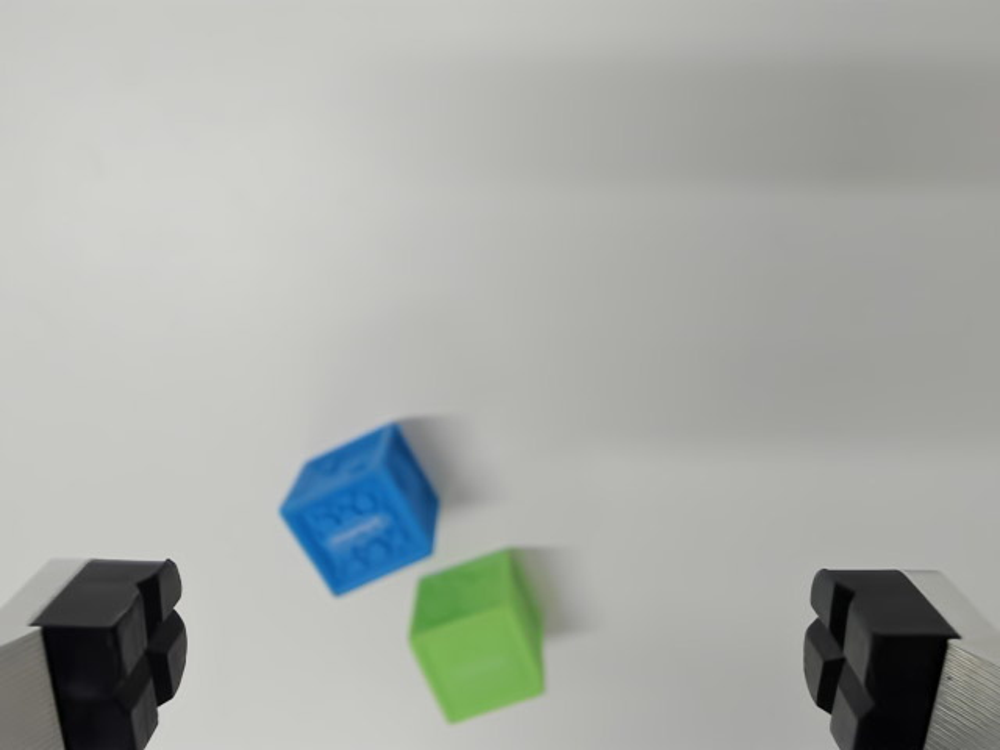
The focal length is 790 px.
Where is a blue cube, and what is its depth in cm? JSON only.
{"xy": [360, 508], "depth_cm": 36.9}
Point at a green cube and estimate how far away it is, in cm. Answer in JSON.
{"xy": [477, 617], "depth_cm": 38.8}
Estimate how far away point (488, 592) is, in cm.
40.2
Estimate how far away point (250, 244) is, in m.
0.379
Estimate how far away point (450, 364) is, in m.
0.399
